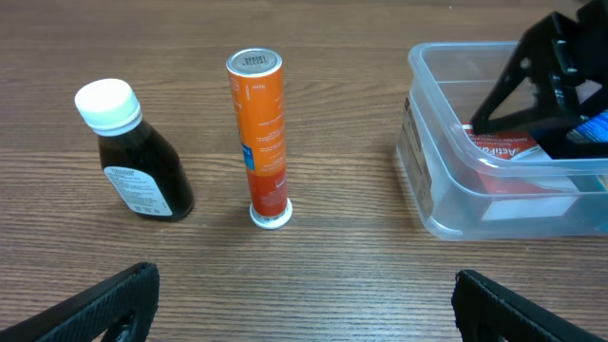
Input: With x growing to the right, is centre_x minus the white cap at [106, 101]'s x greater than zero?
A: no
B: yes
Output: B
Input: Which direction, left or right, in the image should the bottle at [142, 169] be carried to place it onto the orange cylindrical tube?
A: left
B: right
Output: B
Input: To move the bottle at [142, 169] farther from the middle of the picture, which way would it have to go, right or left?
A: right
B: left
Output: B
